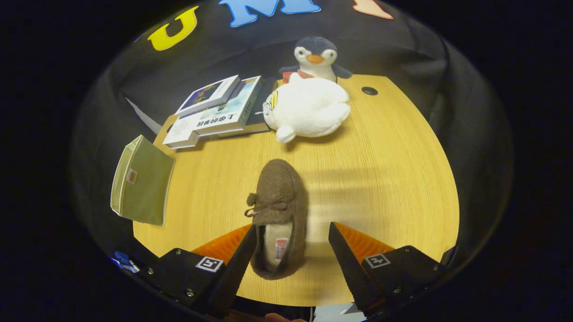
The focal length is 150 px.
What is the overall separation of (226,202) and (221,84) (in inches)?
17.76

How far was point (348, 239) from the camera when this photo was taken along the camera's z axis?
10.2 cm

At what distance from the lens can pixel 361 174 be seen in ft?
0.892

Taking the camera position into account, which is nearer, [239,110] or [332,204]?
[332,204]

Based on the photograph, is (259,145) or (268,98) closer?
(268,98)

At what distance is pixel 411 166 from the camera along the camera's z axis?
0.248 metres

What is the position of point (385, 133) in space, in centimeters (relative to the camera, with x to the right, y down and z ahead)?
(24.3, -8.1, 30.9)

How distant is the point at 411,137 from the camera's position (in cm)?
28.3

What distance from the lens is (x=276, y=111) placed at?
29.2cm

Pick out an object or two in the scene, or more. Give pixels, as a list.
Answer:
- storage box (142, 180)

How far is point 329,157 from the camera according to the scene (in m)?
0.309

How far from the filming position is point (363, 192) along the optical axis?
253 mm

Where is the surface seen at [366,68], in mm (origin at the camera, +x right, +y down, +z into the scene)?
(321, -449, 440)

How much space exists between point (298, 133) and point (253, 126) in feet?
0.434

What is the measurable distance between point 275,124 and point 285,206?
19.6 centimetres

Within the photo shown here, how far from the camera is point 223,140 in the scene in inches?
16.53

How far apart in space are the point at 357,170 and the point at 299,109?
0.584 ft

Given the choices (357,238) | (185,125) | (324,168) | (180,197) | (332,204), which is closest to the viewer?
(357,238)
